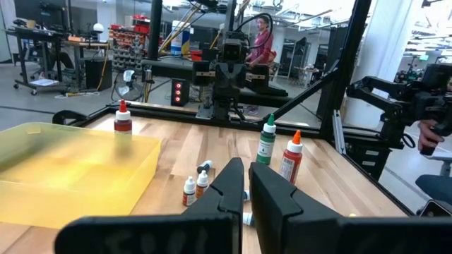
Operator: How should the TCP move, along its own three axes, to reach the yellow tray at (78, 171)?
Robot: The TCP reaches the yellow tray at (78, 171) after a tool-frame translation of 23.7 cm left, 12.2 cm down and 20.2 cm forward.
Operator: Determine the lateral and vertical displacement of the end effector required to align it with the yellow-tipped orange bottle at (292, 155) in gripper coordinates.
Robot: To line the gripper up with the yellow-tipped orange bottle at (292, 155) in its own frame, it should move 9.2 cm right and 10.8 cm down.
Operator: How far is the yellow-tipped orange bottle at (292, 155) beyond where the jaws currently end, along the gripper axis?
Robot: The yellow-tipped orange bottle at (292, 155) lies ahead of the gripper tips, along the gripper axis, by 23.1 cm.
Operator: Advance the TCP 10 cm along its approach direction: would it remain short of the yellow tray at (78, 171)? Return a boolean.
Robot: true
